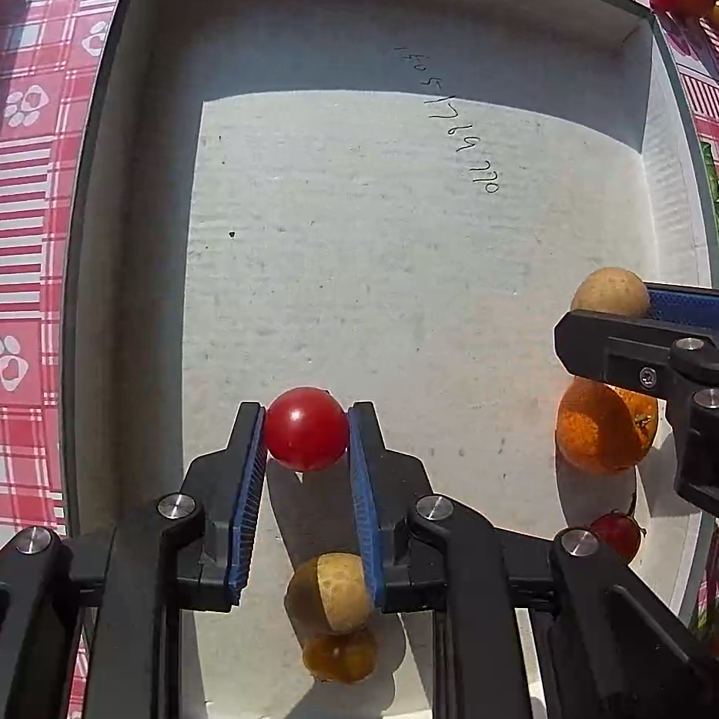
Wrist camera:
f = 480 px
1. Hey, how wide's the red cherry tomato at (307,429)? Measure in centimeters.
Around 2.0 centimeters across.
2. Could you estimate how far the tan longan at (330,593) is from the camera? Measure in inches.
The camera is 4.2 inches from the tan longan at (330,593).
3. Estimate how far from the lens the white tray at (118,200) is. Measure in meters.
Close to 0.133 meters.
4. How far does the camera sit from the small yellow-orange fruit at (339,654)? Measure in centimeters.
It's about 10.9 centimeters away.
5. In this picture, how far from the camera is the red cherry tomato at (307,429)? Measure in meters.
Estimated at 0.105 meters.
